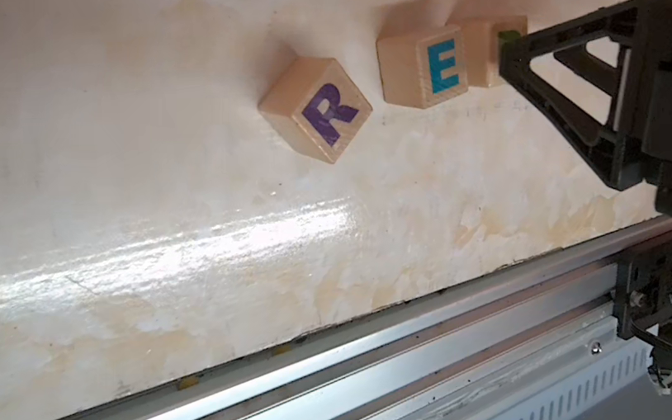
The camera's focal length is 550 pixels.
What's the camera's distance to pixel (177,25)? 8.2 inches
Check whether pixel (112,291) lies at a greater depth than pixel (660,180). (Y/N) Y
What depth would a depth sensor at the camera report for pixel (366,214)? 10.9 inches
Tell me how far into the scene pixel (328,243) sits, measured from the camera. 10.6 inches
